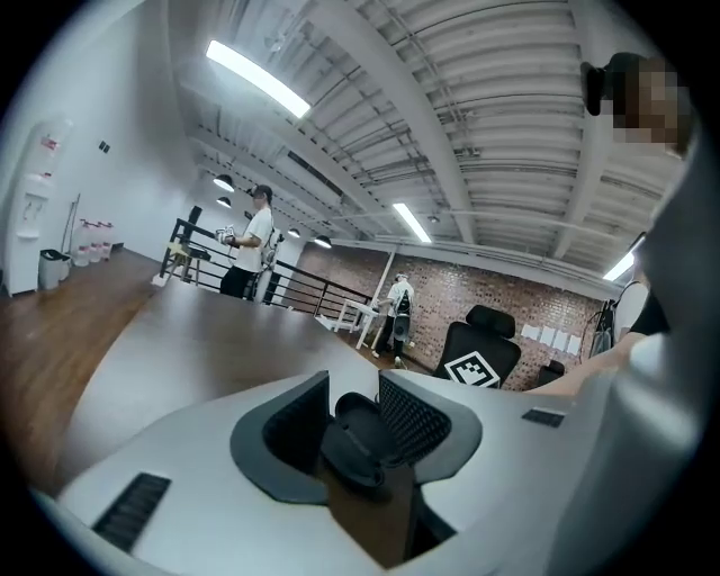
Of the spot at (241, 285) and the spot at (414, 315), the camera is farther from the spot at (414, 315).
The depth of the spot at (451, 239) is 12 feet.
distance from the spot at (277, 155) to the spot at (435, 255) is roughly 14 feet
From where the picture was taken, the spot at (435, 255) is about 13 feet away.
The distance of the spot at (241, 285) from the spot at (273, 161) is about 11 feet.
